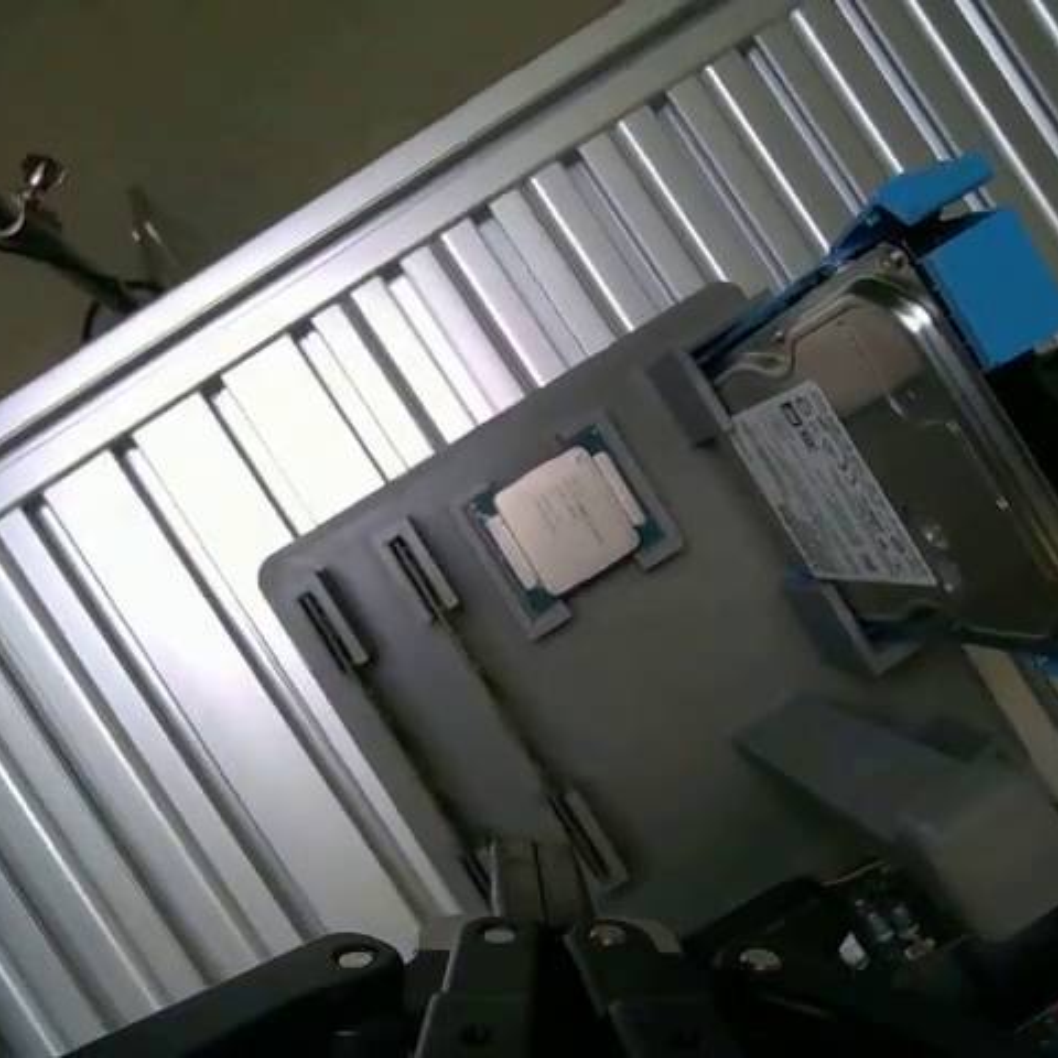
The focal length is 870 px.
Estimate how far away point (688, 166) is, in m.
0.329
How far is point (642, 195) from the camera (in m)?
0.327
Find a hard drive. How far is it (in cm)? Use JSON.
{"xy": [911, 497], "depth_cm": 20.8}
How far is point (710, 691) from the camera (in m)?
0.315
